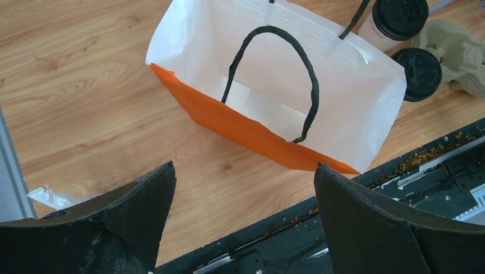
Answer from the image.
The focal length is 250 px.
Horizontal move in the image needed to bring the black lid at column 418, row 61 to the handle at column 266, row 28: left.
Pushing the handle to the black lid moves it, in depth from the camera, farther
